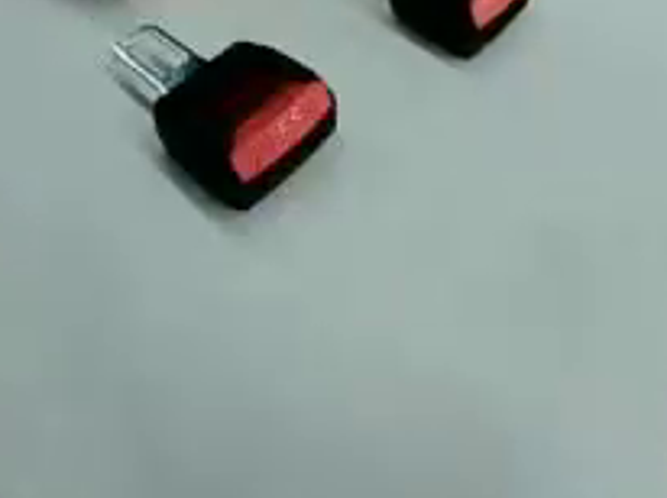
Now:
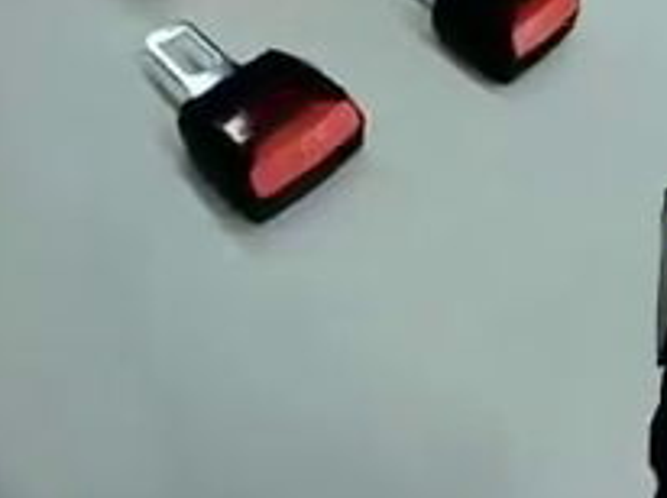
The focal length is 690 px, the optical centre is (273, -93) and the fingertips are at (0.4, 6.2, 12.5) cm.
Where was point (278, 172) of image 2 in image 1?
[256, 157]
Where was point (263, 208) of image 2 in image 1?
[245, 195]
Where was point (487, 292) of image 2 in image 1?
[473, 257]
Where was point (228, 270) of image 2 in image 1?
[211, 261]
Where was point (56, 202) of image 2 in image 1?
[36, 206]
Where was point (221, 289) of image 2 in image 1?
[205, 280]
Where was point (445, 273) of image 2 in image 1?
[429, 242]
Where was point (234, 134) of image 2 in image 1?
[209, 123]
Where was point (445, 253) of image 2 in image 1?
[427, 223]
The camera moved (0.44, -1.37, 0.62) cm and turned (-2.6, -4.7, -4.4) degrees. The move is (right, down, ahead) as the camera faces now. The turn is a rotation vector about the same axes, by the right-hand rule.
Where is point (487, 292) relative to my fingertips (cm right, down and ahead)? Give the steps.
Match in image 1: (473, 257)
Lens distortion: too large to triangulate
Estimated depth ≈ 18.1 cm
Right of the camera ≈ 6.6 cm
Down from the camera ≈ 11.9 cm
From the fingertips = (right, down, depth) - fingertips = (6.6, 11.9, 18.1) - (0.4, 6.2, 12.5) = (6.2, 5.7, 5.6) cm
If I closed now, would that point be between the fingertips? no
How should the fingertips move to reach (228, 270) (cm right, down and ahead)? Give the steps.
Match in image 1: (211, 261)
Lens distortion: too large to triangulate
Estimated depth ≈ 19.2 cm
Right of the camera ≈ -1.4 cm
Down from the camera ≈ 11.2 cm
From the fingertips = (right, down, depth) - fingertips = (-1.4, 11.2, 19.2) - (0.4, 6.2, 12.5) = (-1.8, 5.0, 6.7) cm
If I closed now, would that point be between the fingertips? no
